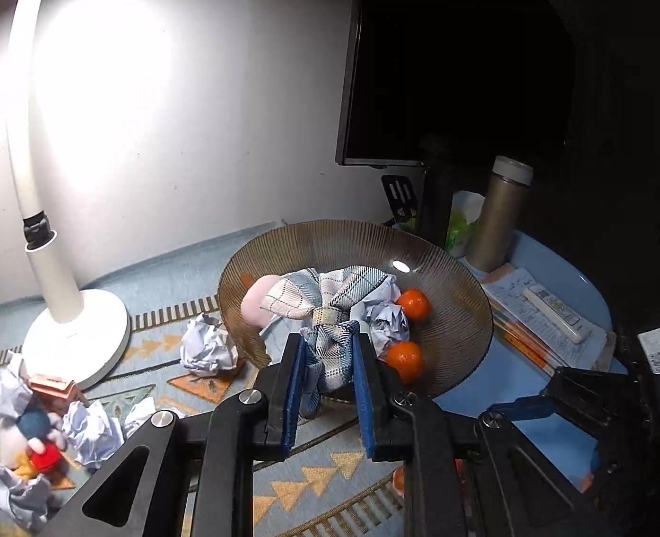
[request] Answer this for the image: the plaid cloth @ (x=329, y=311) closer to the camera than the bowl @ (x=466, y=330)?
[reply] yep
[request] Say how far the bowl @ (x=466, y=330) is from the plaid cloth @ (x=329, y=311). Report lengths in meters.
[reply] 0.202 metres
[request] Camera-to-surface at (x=491, y=259) range (meters)?
[reply] 0.450 metres
[request] So how far away from us is the surface at (x=209, y=203) in this picture (meters)?
[reply] 0.360 metres
[request] Which is nearer to us in this shot, the surface at (x=496, y=232) or the surface at (x=414, y=371)?
[reply] the surface at (x=414, y=371)
[request] distance between the surface at (x=445, y=268) and the surface at (x=414, y=371) (meters)?
[reply] 0.152 metres
[request] If I'm looking through this camera, how far away is the surface at (x=291, y=130) (meters)?
[reply] 0.370 metres
[request] Depth of the surface at (x=445, y=268) from the viewer (meters)?
[reply] 0.335 metres
